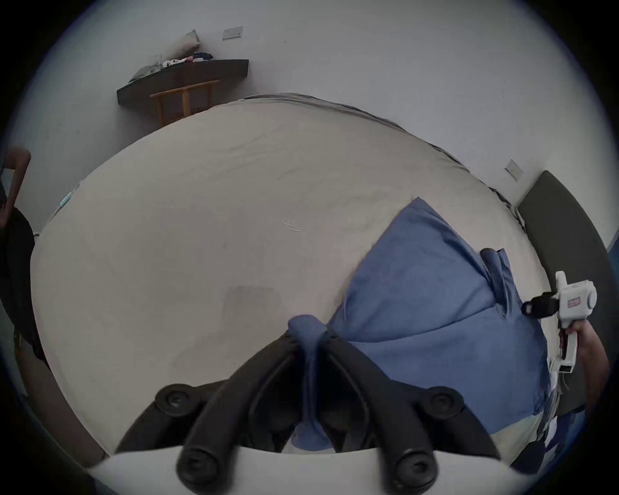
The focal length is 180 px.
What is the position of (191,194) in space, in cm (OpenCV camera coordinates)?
(-18.4, -8.4, 24.0)

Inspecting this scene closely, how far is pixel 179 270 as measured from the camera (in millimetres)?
171

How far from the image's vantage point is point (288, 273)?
0.643 feet

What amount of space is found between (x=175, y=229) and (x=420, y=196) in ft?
1.582

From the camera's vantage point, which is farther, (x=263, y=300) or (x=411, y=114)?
(x=411, y=114)

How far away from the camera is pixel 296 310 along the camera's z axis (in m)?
0.174

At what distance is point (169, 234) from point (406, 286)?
1.031 ft

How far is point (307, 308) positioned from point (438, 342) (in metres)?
0.172

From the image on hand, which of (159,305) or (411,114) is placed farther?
(411,114)

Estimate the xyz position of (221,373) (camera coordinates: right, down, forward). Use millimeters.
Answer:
(-77, 110, 124)

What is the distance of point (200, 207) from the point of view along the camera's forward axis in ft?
0.747

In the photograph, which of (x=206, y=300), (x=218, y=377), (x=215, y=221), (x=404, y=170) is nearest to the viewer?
(x=218, y=377)

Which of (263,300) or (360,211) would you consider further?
(360,211)

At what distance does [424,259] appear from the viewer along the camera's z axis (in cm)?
24.5

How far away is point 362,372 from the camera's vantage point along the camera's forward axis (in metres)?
0.062

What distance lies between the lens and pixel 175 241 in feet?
0.623

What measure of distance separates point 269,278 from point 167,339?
4.92 inches

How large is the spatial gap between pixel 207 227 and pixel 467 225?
1.853 ft

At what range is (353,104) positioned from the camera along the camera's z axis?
0.891 metres

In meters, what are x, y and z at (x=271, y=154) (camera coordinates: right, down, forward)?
(-0.079, -0.196, 0.346)

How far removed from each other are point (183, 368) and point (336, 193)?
315mm

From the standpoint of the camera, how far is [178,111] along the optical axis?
0.669 meters

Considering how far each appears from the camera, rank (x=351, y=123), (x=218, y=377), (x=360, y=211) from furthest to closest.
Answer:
(x=351, y=123), (x=360, y=211), (x=218, y=377)
